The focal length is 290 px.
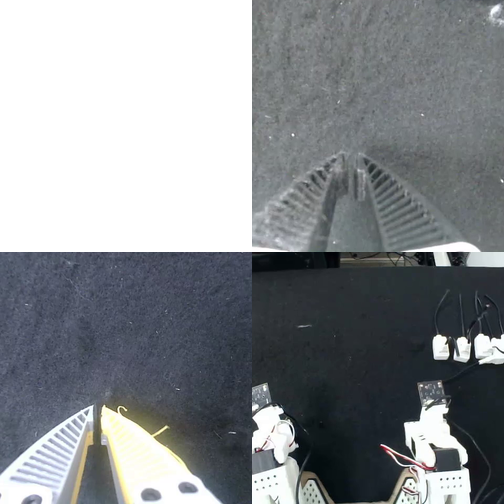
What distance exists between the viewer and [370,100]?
0.457ft

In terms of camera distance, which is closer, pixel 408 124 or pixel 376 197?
pixel 376 197

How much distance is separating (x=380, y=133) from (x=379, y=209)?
47 millimetres

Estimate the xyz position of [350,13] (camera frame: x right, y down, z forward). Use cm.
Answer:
(-1.3, -5.4, 14.0)

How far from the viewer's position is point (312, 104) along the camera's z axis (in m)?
0.139

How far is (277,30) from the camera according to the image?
0.458ft

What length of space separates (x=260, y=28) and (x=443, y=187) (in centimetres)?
11.5

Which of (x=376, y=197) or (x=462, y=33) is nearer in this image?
(x=376, y=197)

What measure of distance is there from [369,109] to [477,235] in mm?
76

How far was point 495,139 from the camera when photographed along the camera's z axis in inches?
5.51

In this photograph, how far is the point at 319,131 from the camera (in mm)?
139

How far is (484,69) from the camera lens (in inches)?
5.50

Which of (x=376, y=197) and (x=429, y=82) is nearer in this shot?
(x=376, y=197)

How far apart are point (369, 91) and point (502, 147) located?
0.222ft

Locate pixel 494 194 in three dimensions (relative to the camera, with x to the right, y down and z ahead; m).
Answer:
(0.054, 0.031, 0.139)

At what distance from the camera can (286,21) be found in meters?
0.140

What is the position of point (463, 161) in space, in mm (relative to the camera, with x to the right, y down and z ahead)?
(40, 17, 139)

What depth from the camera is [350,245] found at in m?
0.133

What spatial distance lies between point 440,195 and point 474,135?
0.106ft

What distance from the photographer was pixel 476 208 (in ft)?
0.454
